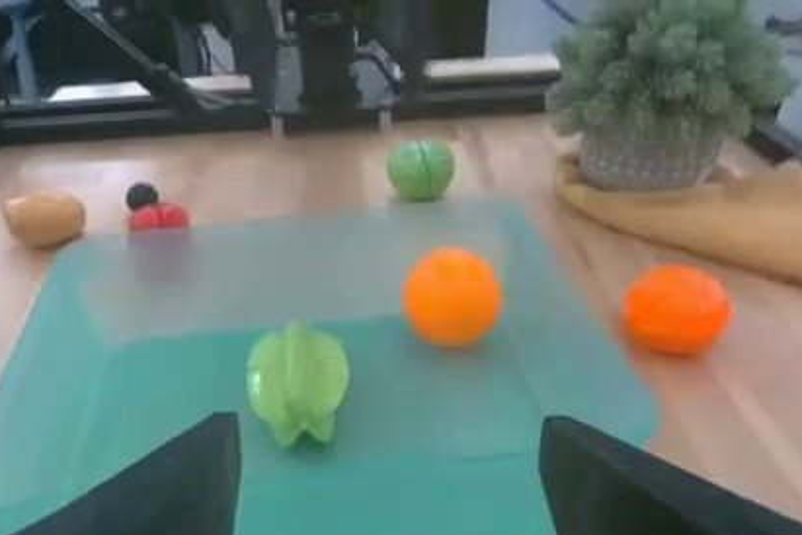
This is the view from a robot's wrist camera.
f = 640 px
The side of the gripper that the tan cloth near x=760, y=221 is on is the right.
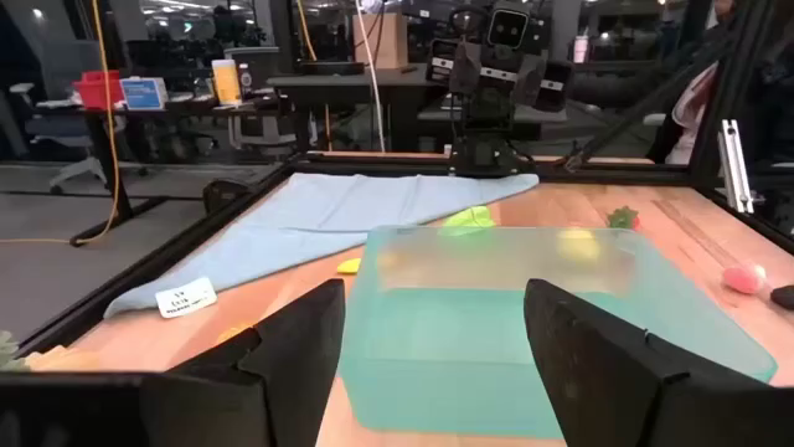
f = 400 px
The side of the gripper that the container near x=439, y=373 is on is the right.
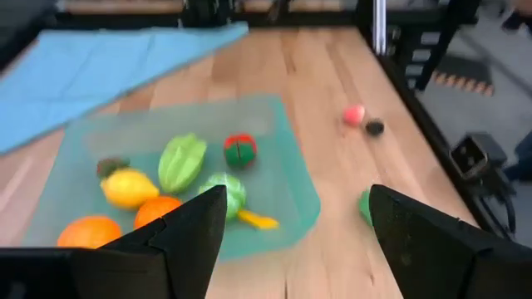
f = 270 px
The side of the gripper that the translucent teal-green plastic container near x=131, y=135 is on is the left.
